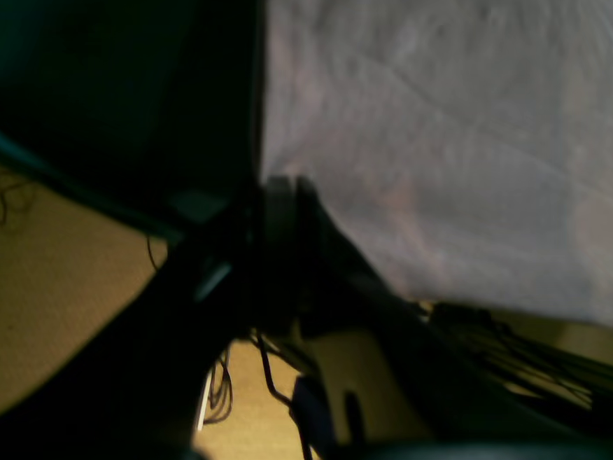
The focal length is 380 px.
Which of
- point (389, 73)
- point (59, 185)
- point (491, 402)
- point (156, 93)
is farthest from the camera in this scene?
point (389, 73)

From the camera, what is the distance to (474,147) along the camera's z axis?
19.5cm

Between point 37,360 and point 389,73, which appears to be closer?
point 389,73

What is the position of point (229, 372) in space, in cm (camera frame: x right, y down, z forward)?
(-19.3, 35.5, 93.1)

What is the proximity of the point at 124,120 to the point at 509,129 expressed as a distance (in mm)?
185

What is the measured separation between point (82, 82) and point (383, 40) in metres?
0.12

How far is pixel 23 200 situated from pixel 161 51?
777mm

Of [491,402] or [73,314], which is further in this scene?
[73,314]

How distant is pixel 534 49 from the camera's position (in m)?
0.21

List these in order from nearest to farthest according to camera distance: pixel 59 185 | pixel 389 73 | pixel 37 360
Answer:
pixel 59 185, pixel 389 73, pixel 37 360

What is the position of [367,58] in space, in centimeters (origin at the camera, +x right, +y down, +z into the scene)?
(2.5, -7.3, 16.6)

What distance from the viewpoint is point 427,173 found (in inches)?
7.27

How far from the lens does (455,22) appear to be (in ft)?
0.61

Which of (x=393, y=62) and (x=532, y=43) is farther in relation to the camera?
(x=532, y=43)

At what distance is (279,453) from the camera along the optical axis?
3.318ft

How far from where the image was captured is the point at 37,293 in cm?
74.2

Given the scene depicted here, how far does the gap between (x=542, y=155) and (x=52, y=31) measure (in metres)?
0.24

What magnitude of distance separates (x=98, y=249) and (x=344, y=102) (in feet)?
2.58

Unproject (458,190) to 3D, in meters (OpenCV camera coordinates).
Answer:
(0.073, -0.019, 0.194)

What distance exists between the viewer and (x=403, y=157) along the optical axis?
0.18 metres

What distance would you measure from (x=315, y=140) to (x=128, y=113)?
0.239ft

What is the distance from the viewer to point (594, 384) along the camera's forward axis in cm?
88.9

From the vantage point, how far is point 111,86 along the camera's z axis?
0.425ft
